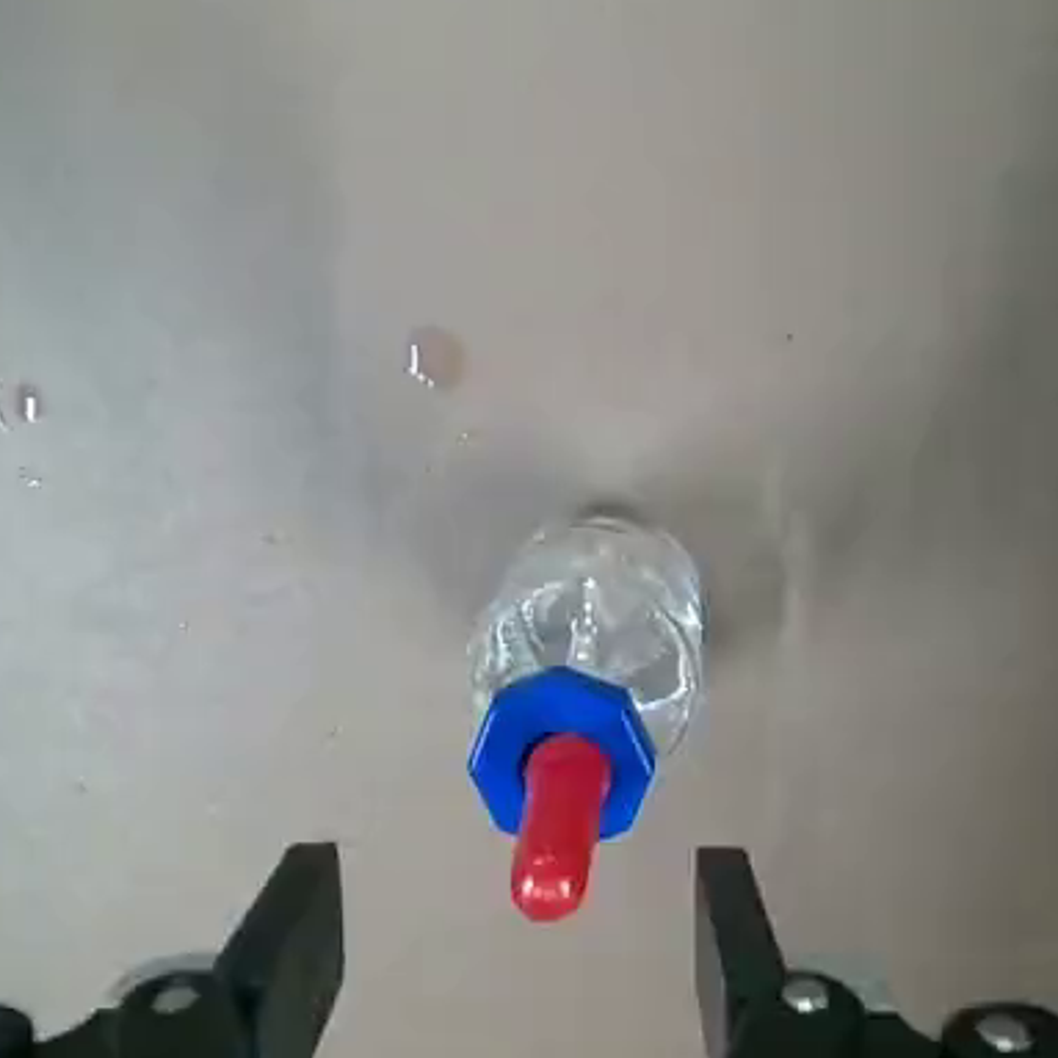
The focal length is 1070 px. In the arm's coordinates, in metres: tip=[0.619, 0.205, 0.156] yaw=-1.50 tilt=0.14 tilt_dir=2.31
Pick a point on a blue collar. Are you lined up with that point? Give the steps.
Blue collar: at (592, 703)
Where the gripper would land: (550, 800)
Gap right in the picture ≈ 0.005 m
Gap up in the picture ≈ 0.010 m
Picture right, in the arm's axes = (cos(yaw), sin(yaw)) = (cos(-1.50), sin(-1.50)) = (0.071, -0.997)
Picture up, in the arm's axes = (-sin(yaw), cos(yaw)) = (0.997, 0.071)
Move = gap right · picture right + gap up · picture up = 0.005 · (0.071, -0.997) + 0.010 · (0.997, 0.071) = (0.010, -0.004) m
New position = tip + move = (0.619, 0.205) + (0.010, -0.004) = (0.629, 0.201) m
Distance to move = √(0.010² + (-0.004)²) = 0.011 m
Lined up (within 0.02 m)? 0.011 < 0.02, so yes
